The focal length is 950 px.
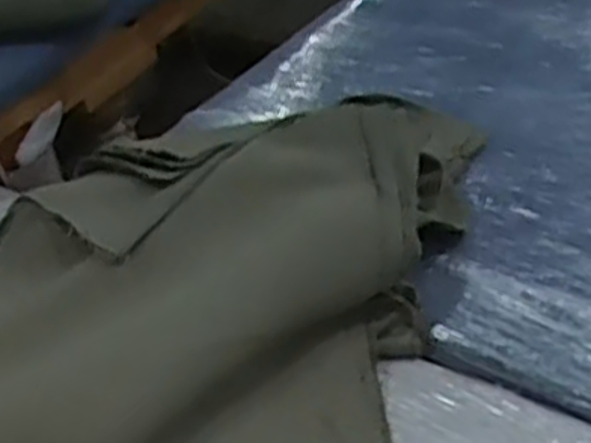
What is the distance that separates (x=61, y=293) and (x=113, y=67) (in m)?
0.503

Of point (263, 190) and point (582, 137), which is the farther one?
point (582, 137)

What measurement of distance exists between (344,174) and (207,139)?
36.4 centimetres

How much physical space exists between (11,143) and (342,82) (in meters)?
0.475

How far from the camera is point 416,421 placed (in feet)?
2.942

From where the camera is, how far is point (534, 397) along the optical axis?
912mm

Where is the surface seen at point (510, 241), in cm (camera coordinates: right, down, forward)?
(23.3, 2.2, 106.3)

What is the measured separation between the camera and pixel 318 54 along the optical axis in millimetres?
1400

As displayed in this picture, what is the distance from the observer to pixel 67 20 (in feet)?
4.315

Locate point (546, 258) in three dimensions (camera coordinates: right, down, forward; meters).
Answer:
(0.264, 0.039, 1.033)

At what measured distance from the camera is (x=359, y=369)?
0.913 m

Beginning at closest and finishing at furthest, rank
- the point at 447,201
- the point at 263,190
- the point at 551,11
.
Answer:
the point at 263,190, the point at 447,201, the point at 551,11

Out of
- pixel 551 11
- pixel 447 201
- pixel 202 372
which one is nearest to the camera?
pixel 202 372

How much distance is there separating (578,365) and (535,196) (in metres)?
0.261

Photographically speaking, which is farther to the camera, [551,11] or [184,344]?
[551,11]

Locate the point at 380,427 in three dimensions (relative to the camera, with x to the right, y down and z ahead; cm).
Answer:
(7.6, 18.6, 87.6)

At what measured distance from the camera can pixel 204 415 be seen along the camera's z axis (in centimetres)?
82.5

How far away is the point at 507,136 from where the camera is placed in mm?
1191

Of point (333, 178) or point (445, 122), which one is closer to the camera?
point (333, 178)

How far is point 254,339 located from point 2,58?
655mm

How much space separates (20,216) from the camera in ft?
3.527

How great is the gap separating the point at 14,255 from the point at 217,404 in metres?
0.357

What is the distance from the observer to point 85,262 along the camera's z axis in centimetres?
99.8
